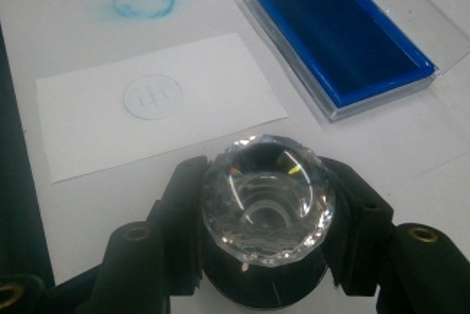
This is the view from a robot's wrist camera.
### What is the depth value of the white paper slip in m?
0.204 m

### How much does the white paper slip measure along its longest side in m?
0.148 m

